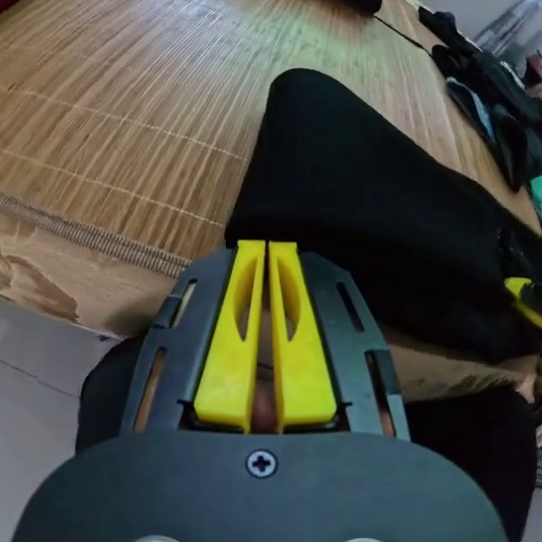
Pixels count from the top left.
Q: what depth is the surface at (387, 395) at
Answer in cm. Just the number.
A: 6.7
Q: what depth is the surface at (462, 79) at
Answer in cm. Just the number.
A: 50.0
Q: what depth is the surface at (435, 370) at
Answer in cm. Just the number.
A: 28.1
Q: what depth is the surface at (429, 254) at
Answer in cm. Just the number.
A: 20.0
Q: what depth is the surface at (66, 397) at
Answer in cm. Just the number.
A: 55.3
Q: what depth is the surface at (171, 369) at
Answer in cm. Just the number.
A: 7.0
